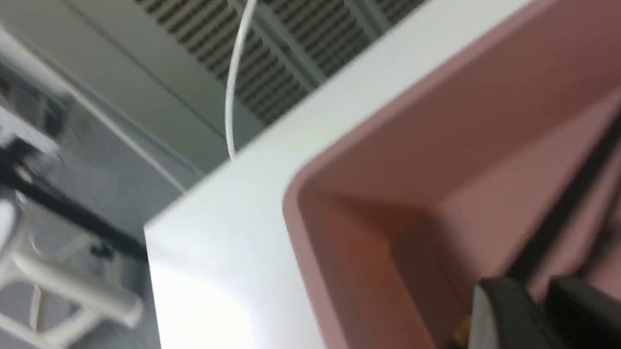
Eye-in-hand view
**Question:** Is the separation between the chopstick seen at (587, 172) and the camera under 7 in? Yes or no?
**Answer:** no

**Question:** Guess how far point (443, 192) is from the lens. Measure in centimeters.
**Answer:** 40.6 cm

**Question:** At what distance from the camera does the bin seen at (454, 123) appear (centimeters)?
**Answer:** 37.2 cm

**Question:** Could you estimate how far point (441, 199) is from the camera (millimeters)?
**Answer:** 409 mm

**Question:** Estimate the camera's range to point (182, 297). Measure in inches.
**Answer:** 20.4 in

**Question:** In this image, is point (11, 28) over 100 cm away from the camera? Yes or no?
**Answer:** no

